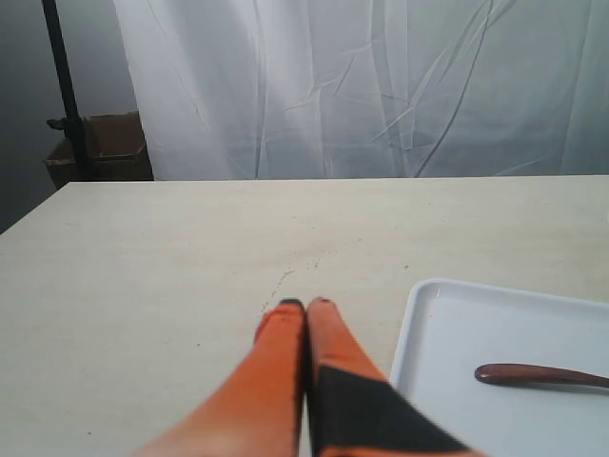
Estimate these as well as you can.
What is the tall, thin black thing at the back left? A pole or stand
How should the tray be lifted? Keep it level, holding its rim
What's the depth to the tray @ <447, 323> in centimeters? 42.0 cm
Can you tell how far the cardboard box @ <99, 148> is from the camera in centimeters? 108.1 cm
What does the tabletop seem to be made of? Light-coloured wood
